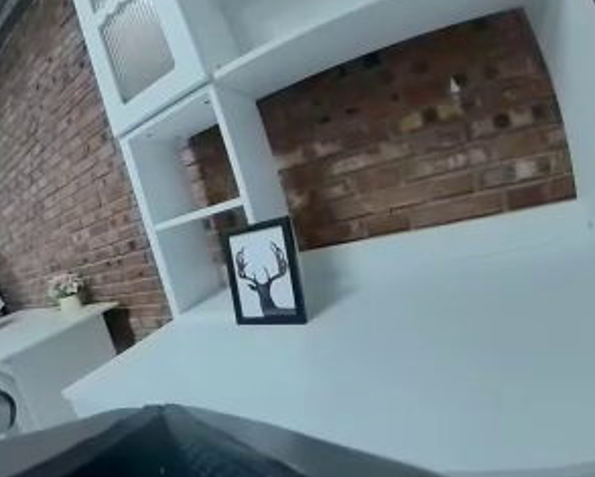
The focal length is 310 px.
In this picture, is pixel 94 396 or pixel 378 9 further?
pixel 378 9

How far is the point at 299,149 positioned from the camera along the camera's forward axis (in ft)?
2.907

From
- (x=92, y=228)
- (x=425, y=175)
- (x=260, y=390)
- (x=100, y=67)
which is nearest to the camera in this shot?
(x=260, y=390)

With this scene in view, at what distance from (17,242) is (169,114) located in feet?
5.501

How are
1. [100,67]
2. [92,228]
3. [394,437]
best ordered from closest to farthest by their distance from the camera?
1. [394,437]
2. [100,67]
3. [92,228]

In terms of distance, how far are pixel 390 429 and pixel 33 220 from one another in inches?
73.61

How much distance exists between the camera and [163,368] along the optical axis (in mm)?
483

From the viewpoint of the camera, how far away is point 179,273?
29.75 inches

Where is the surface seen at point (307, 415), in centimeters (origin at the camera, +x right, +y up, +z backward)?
(2.3, -19.9, -33.5)

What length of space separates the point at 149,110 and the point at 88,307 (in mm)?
1046

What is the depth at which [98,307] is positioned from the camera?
113.2cm

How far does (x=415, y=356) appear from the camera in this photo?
1.360 feet

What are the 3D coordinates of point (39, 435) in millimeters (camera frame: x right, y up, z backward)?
(-67, -58, -55)

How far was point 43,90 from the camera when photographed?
1076 millimetres

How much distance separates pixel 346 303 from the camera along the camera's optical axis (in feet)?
2.102

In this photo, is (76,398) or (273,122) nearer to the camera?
(76,398)

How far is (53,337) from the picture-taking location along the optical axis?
2.740 feet

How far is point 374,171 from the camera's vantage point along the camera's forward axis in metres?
0.852

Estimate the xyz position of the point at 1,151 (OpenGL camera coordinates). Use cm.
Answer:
(-175.7, 60.8, -126.8)

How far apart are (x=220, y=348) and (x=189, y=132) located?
60.4 cm

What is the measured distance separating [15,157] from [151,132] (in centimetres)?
136.0

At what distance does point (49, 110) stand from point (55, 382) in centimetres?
127.7
